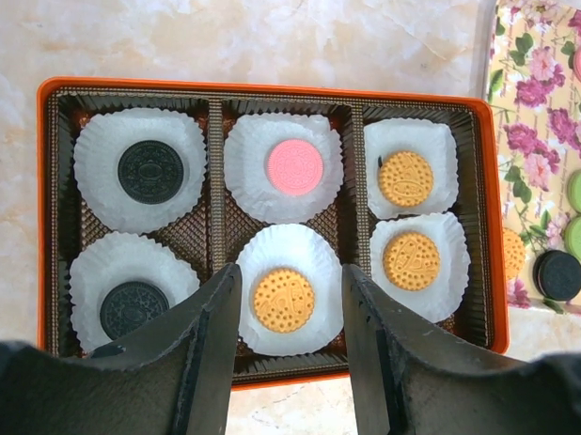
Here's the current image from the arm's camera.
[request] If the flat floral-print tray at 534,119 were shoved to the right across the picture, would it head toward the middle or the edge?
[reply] the edge
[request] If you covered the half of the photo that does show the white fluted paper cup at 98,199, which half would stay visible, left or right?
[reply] right
